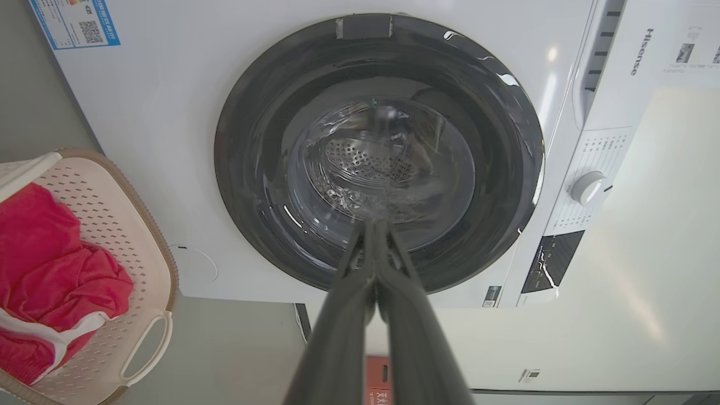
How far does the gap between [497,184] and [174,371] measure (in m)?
0.76

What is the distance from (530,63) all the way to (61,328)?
2.083 ft

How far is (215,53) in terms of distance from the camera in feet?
1.28

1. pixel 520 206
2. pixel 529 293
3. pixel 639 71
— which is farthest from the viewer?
pixel 529 293

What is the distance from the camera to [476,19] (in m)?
0.34

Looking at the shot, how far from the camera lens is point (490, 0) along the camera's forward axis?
333 mm

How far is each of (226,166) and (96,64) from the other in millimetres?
209

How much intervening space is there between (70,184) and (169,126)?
0.443 feet

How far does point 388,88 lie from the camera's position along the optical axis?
0.41 meters

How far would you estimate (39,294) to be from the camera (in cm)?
36.5

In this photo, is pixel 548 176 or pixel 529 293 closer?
pixel 548 176

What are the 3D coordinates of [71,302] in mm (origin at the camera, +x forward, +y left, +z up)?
(381, 341, -119)

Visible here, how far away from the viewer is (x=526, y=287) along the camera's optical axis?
618 mm

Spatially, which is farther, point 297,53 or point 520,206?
point 520,206

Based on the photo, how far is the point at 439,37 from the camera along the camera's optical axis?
35.0cm

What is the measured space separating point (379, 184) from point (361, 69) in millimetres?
212

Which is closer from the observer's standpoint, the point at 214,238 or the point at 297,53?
the point at 297,53

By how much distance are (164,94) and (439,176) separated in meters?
0.42

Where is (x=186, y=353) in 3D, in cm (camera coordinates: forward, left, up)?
(73.5, 38.9, -34.0)

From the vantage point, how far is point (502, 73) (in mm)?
370

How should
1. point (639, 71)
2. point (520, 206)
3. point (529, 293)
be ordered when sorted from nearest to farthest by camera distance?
point (639, 71) < point (520, 206) < point (529, 293)

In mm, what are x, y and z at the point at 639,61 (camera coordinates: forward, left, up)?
(359, -359, 181)

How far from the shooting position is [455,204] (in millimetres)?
544
